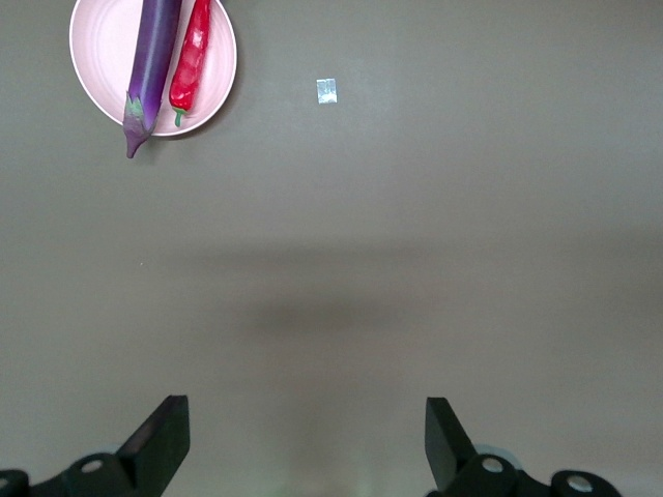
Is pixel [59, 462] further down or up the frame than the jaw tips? down
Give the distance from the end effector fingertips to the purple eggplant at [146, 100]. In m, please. 0.44 m
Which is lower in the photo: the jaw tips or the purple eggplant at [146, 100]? the jaw tips
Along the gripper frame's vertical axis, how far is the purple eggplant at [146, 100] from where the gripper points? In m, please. 0.21 m up
